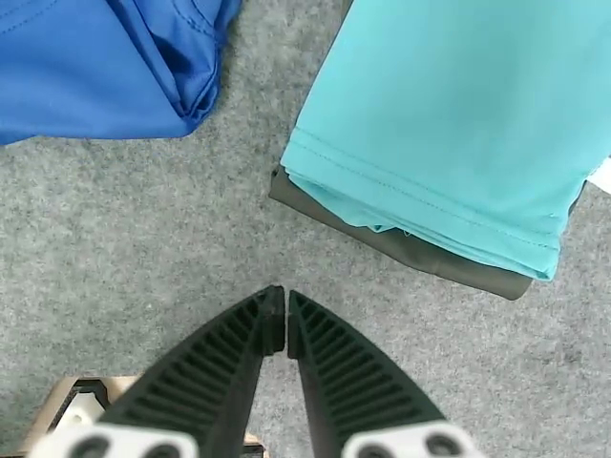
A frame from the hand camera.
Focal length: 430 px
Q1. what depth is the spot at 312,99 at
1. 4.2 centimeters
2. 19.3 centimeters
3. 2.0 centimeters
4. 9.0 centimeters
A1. 2. 19.3 centimeters

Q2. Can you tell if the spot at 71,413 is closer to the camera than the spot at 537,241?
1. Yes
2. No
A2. 2. No

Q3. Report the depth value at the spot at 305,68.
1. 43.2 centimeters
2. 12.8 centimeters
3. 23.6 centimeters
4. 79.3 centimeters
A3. 3. 23.6 centimeters

